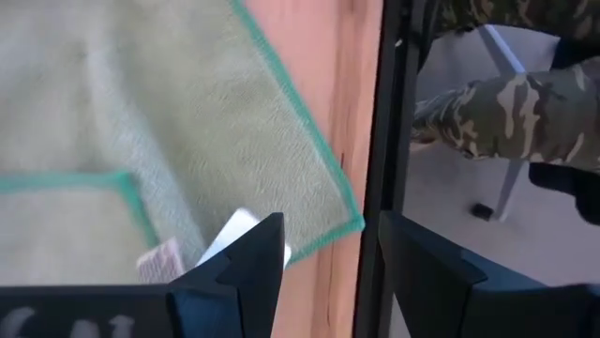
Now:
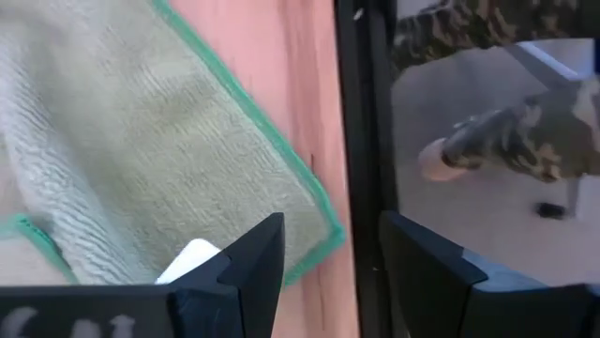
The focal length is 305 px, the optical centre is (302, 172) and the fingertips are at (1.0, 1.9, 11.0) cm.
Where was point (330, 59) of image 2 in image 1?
[371, 70]
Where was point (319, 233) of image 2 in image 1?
[339, 217]
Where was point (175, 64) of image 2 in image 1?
[242, 60]
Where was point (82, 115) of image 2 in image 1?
[158, 92]
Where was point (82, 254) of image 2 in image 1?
[157, 210]
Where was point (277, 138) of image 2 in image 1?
[317, 136]
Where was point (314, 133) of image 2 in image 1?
[348, 134]
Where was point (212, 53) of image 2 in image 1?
[274, 52]
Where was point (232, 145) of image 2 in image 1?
[280, 136]
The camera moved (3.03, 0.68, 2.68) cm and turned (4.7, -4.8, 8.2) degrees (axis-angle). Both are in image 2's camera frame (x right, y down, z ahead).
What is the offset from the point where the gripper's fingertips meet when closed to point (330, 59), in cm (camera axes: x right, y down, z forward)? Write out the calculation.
Same point in image 1: (371, 70)
Lens distortion: small
Corrected for the turn = (371, 70) rotated by (-4.7, 4.8, -8.2) degrees = (383, 85)
Parallax in x = 383 − 330 = 53 px
Pixels from centre = 383 − 302 = 81 px
Depth = (focal length × move right − pixels from centre × move ahead) ÷ parallax = (305 × 3.03 − 81 × 2.68) ÷ 53 = (924.15 − 217.08) ÷ 53 = 707.07 ÷ 53 = 13.3 cm
Right of the camera = (x − centre x) × depth ÷ focal length = (330 − 302) × 13.3 ÷ 305 = 1.2 cm
Down from the camera = (y − centre y) × depth ÷ focal length = (59 − 172) × 13.3 ÷ 305 = -4.9 cm
Offset = (right, down, depth) − fingertips = (1.2, -4.9, 13.3) − (1.0, 1.9, 11.0) = (0.2, -6.8, 2.3) cm
Between the fingers? no
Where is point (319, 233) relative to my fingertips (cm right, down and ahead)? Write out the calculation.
Same point in image 1: (339, 217)
Lens distortion: small
Corrected for the turn = (339, 217) rotated by (-4.7, 4.8, -8.2) degrees = (374, 236)
Parallax in x = 374 − 319 = 55 px
Pixels from centre = 374 − 302 = 72 px
Depth = (focal length × move right − pixels from centre × move ahead) ÷ parallax = (305 × 3.03 − 72 × 2.68) ÷ 55 = (924.15 − 192.96) ÷ 55 = 731.19 ÷ 55 = 13.3 cm
Right of the camera = (x − centre x) × depth ÷ focal length = (319 − 302) × 13.3 ÷ 305 = 0.7 cm
Down from the camera = (y − centre y) × depth ÷ focal length = (233 − 172) × 13.3 ÷ 305 = 2.7 cm
Offset = (right, down, depth) − fingertips = (0.7, 2.7, 13.3) − (1.0, 1.9, 11.0) = (-0.3, 0.8, 2.3) cm
Between the fingers? no
